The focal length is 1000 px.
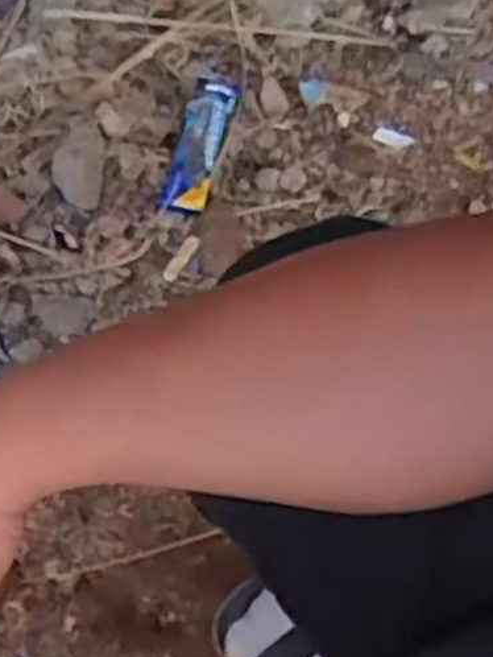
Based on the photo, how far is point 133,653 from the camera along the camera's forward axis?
79.9cm

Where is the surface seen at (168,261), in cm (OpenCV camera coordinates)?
(-7.9, -6.7, 99.6)

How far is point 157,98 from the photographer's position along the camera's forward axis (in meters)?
1.108

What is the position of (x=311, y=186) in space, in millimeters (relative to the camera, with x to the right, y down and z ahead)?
(68, -150, 1048)

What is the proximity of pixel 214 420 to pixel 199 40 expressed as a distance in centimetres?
85.1

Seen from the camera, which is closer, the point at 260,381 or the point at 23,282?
the point at 260,381

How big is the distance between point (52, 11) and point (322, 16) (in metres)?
0.324

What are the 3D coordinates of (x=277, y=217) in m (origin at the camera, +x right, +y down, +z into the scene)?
(0.031, -0.116, 1.030)

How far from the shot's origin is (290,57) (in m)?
1.171

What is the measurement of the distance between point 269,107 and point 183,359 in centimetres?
78.5

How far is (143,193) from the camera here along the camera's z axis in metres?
1.046

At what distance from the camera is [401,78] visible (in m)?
1.129

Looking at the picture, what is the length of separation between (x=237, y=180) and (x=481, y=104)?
0.942 feet

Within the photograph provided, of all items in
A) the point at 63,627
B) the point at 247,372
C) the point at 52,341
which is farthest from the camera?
the point at 52,341

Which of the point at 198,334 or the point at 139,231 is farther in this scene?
the point at 139,231

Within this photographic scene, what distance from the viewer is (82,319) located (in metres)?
0.965

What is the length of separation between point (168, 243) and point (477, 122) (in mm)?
370

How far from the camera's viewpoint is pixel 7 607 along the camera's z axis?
829 millimetres

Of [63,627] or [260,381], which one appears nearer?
[260,381]

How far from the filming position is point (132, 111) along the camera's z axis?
109.7 centimetres

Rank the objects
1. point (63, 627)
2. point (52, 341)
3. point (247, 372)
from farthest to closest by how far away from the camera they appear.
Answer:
point (52, 341)
point (63, 627)
point (247, 372)

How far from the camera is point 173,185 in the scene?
1.044 metres

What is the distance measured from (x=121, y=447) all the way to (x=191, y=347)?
51 millimetres
